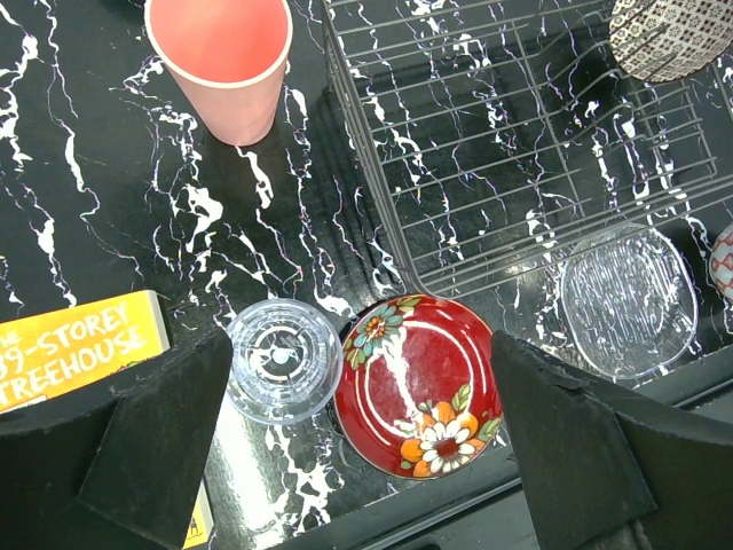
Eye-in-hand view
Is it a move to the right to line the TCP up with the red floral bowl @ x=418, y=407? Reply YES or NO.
YES
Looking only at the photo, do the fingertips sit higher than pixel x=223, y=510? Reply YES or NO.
YES
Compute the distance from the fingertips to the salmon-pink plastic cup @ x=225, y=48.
11.8 in
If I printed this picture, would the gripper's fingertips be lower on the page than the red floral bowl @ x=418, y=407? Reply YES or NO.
NO
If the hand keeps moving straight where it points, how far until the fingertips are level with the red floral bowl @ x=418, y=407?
3.5 in
